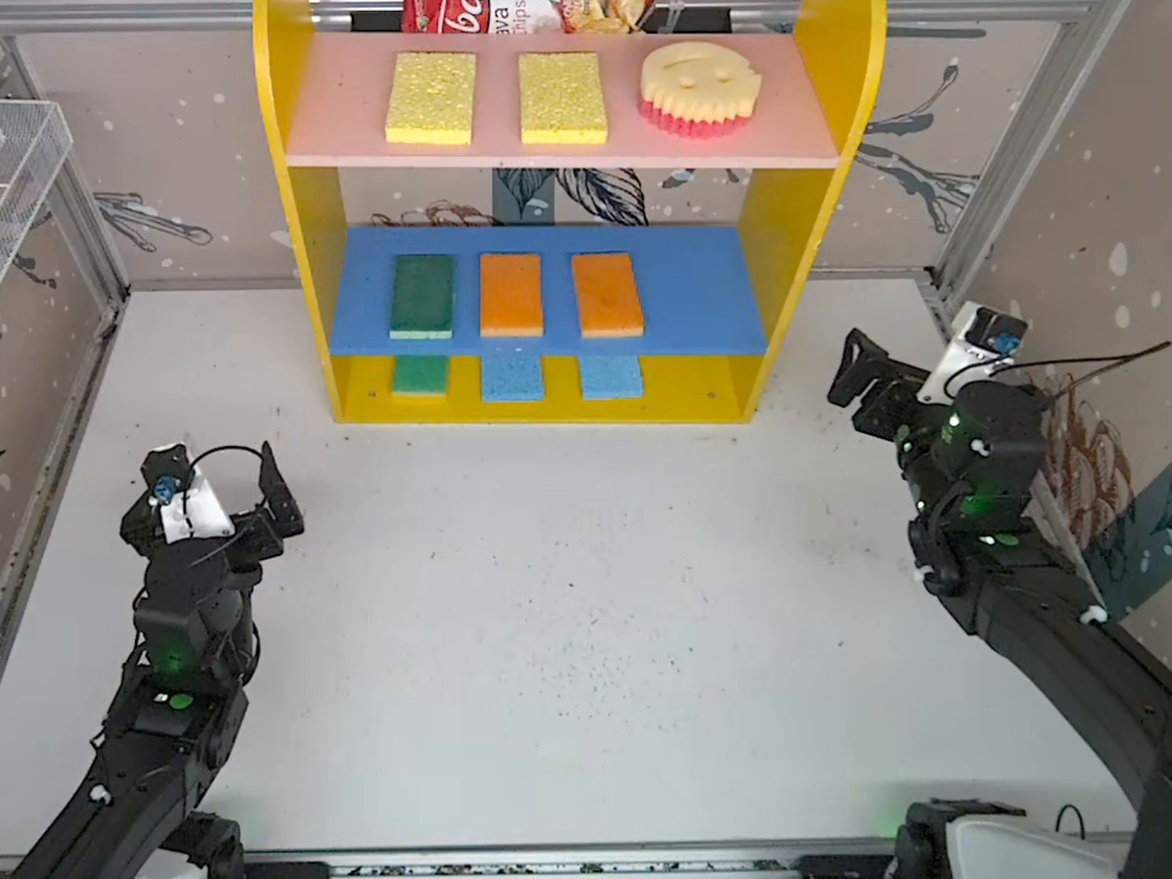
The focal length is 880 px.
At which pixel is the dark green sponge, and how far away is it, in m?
(421, 285), 1.005 m
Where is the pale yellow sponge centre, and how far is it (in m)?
(511, 282), 1.015 m
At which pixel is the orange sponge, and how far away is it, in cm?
(609, 300), 99.8 cm
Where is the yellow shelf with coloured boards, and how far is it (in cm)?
(496, 267), 102.5 cm
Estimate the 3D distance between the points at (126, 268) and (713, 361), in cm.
82.9
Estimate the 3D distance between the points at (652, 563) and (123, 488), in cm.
61.8
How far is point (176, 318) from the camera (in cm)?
122.0
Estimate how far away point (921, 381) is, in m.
0.742
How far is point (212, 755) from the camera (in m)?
0.614
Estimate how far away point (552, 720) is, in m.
0.854
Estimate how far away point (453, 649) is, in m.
0.899
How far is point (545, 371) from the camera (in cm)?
110.4
